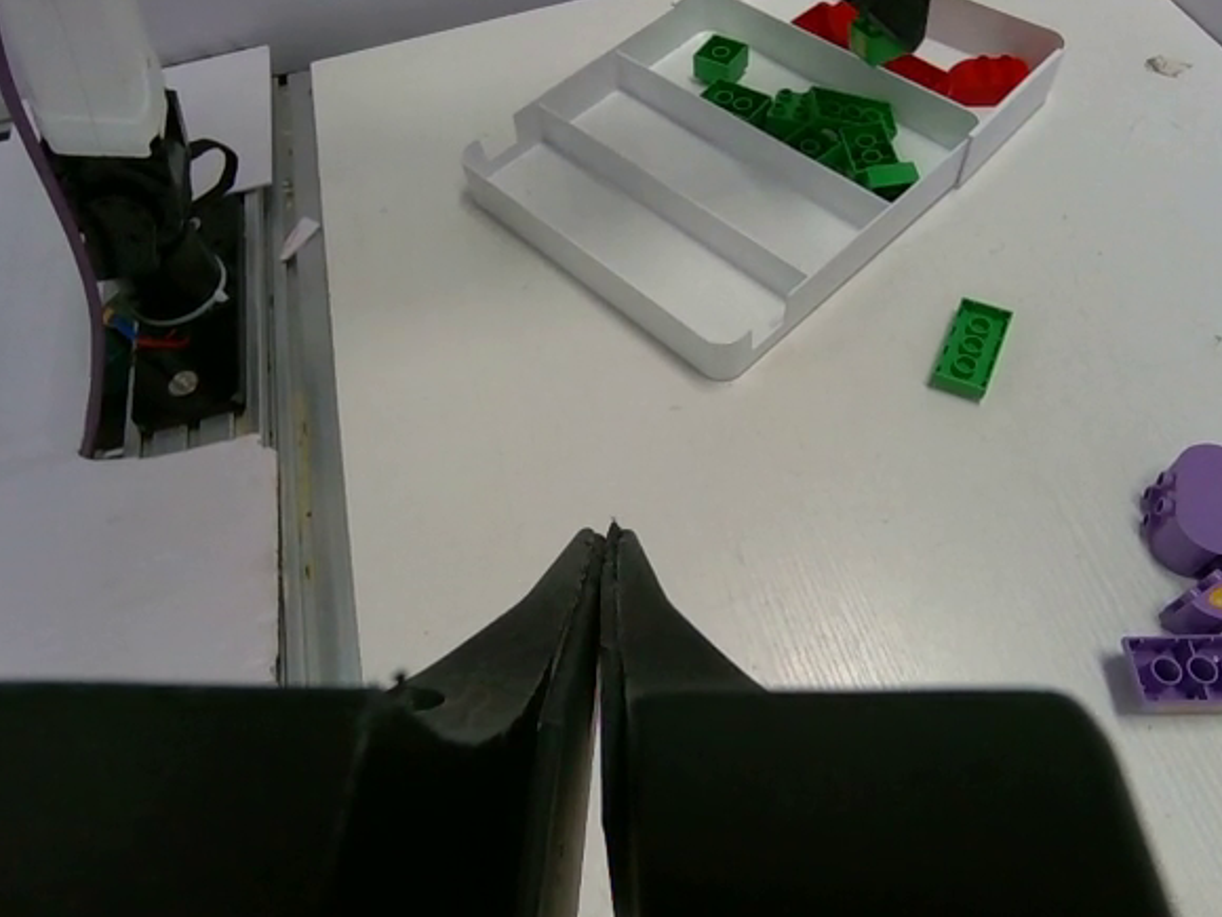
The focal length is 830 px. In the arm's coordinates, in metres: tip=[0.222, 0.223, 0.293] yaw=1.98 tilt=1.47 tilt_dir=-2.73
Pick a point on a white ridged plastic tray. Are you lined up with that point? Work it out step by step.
White ridged plastic tray: pixel (694, 222)
Going straight down, the gripper lands at: (661, 820)
Offset right in the picture ≈ 0.025 m
Offset up in the picture ≈ 0.372 m
Picture right, in the arm's axes = (cos(yaw), sin(yaw)) = (cos(1.98), sin(1.98)) = (-0.398, 0.917)
Picture up, in the arm's axes = (-sin(yaw), cos(yaw)) = (-0.917, -0.398)
Move = offset right × picture right + offset up × picture up = 0.025 × (-0.398, 0.917) + 0.372 × (-0.917, -0.398) = (-0.351, -0.125) m
New position = tip + move = (0.222, 0.223) + (-0.351, -0.125) = (-0.129, 0.098) m
Length of the move = √((-0.351)² + (-0.125)²) = 0.373 m
Lined up (within 0.02 m)? 0.373 ≥ 0.02, so no
